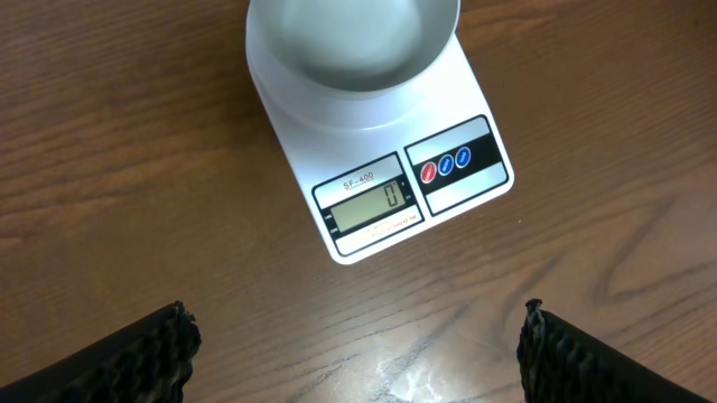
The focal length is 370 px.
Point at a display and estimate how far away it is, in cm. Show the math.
Position in the image: (382, 199)
Endpoints: (335, 221), (400, 191)
Size in pixels = sqrt((400 - 335)**2 + (221 - 191)**2) = 72 px
Actual size ~ 5.2 cm
Distance from the camera = focal length * actual size / size in pixels = 370 * 5.2 / 72 = 26.7 cm
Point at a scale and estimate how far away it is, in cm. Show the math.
Position in the image: (397, 156)
Endpoints: (282, 144), (467, 62)
Size in pixels = sqrt((467 - 282)**2 + (144 - 62)**2) = 202 px
Actual size ~ 15.0 cm
Distance from the camera = focal length * actual size / size in pixels = 370 * 15.0 / 202 = 27.5 cm
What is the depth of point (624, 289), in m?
0.294
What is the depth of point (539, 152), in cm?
29.6
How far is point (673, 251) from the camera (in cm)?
30.0
